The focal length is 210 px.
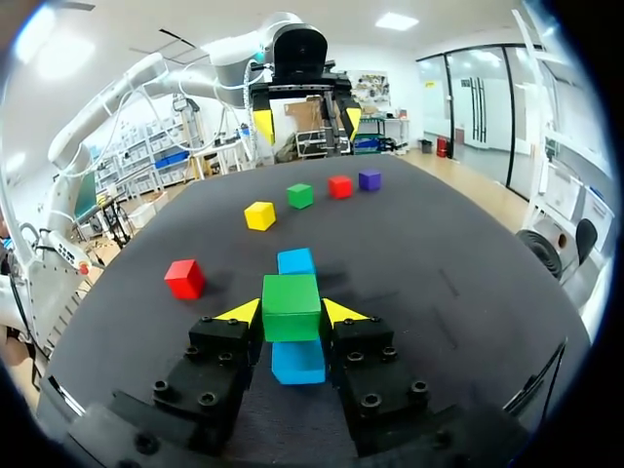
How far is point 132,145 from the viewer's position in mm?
3497

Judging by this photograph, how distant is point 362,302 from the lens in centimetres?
16.2

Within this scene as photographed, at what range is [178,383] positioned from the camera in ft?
0.140

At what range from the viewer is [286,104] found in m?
3.623

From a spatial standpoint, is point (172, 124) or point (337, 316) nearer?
point (337, 316)

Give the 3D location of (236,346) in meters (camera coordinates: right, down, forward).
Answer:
(-0.022, 0.044, 0.063)

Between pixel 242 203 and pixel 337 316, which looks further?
pixel 242 203

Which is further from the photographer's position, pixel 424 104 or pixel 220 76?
pixel 424 104

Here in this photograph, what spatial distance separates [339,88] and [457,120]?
4557 mm

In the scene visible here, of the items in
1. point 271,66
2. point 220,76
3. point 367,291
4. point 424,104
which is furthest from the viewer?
point 424,104

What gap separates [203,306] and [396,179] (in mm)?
410

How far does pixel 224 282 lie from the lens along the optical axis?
20.6 centimetres

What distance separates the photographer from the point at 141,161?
374.5cm

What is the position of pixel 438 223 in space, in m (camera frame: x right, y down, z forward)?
(0.195, -0.004, 0.240)

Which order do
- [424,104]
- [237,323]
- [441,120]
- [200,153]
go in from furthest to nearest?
1. [424,104]
2. [441,120]
3. [200,153]
4. [237,323]

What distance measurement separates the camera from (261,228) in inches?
11.31

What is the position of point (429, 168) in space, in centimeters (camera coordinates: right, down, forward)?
(217.2, -96.3, 280.9)

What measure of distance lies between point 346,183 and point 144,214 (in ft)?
10.079

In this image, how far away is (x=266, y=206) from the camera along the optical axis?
0.943 ft

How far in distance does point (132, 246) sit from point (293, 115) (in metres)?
4.034

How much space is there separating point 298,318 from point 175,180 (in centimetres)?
505.6

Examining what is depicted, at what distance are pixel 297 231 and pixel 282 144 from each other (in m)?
4.120

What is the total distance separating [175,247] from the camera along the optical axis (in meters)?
0.280
